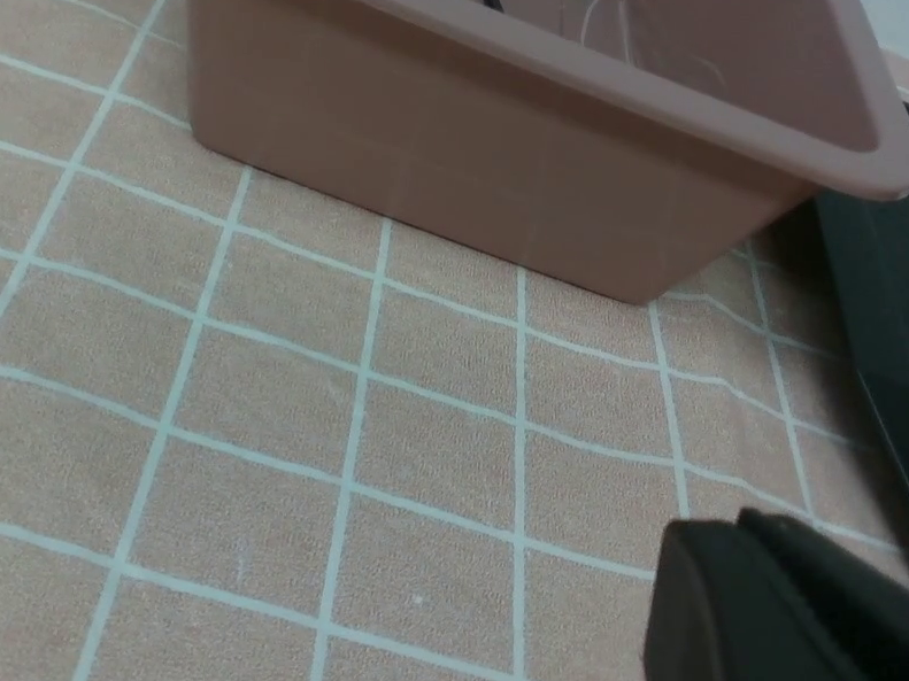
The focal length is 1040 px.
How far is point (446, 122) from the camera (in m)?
0.285
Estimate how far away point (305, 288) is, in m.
0.296
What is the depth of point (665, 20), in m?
0.456
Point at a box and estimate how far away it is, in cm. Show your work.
Location: (465, 142)
Opposite edges: (189, 107), (903, 107)
Span in pixels = 903 - 189 = 714 px
Actual span ≈ 20.9 cm
Distance = focal length × actual span / span in pixels = 1040 × 20.9 / 714 = 30.4 cm
